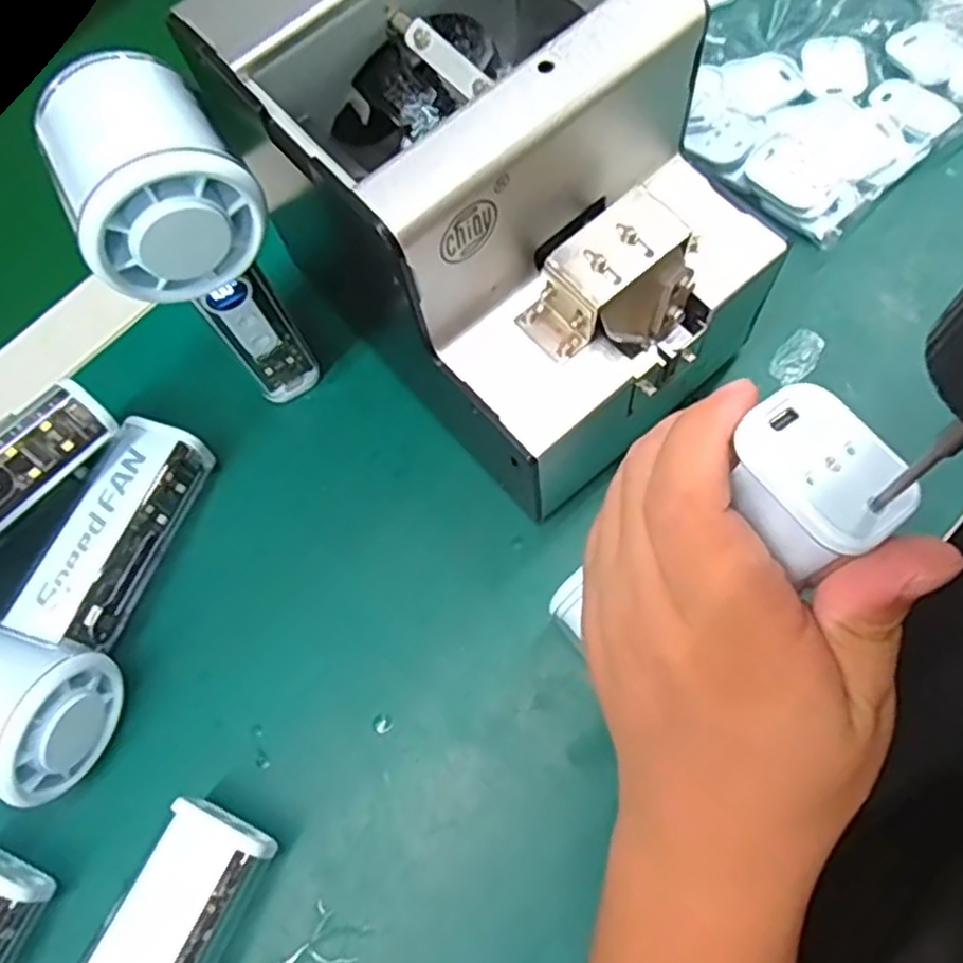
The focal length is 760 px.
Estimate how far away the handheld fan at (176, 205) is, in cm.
28.7
